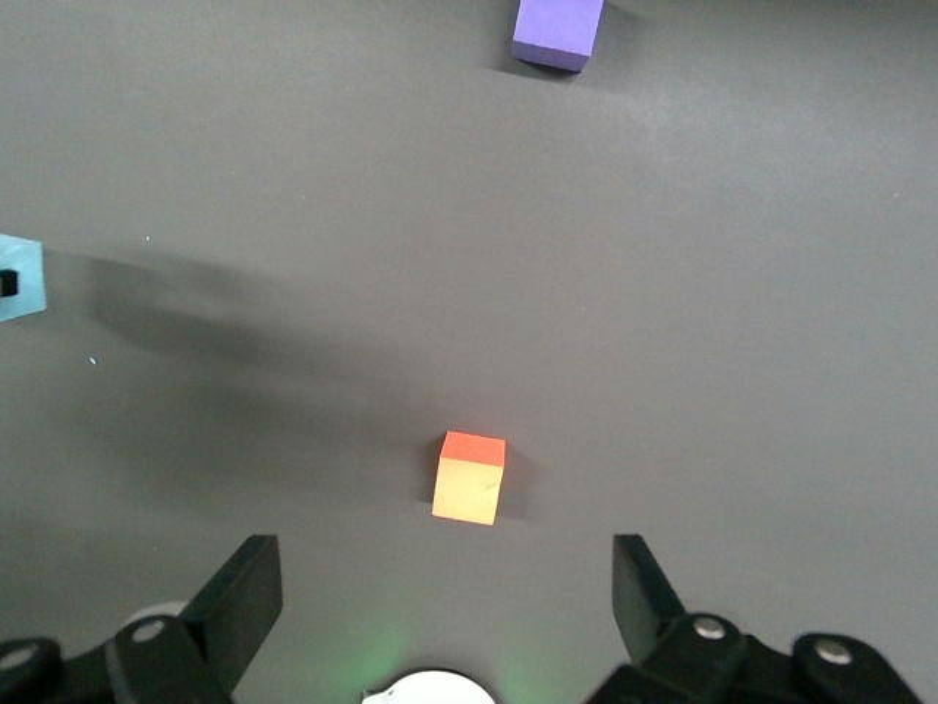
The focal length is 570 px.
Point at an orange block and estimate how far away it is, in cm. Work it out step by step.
Pixel: (471, 480)
Edges: (461, 521), (476, 436)
Size in pixels = √((476 - 461)² + (521 - 436)²) = 86 px
Physical size ≈ 8.3 cm
Distance = focal length · physical size / size in pixels = 570 · 8.3 / 86 = 55.0 cm
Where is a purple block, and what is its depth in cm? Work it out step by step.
Pixel: (557, 33)
Edges: (516, 23), (595, 38)
Size in pixels = √((595 - 516)² + (38 - 23)²) = 80 px
Physical size ≈ 6.1 cm
Distance = focal length · physical size / size in pixels = 570 · 6.1 / 80 = 43.5 cm
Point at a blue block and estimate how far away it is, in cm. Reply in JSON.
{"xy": [19, 276], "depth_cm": 53.1}
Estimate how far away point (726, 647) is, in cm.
10.1
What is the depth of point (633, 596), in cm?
12.7
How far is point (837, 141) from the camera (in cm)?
48.3
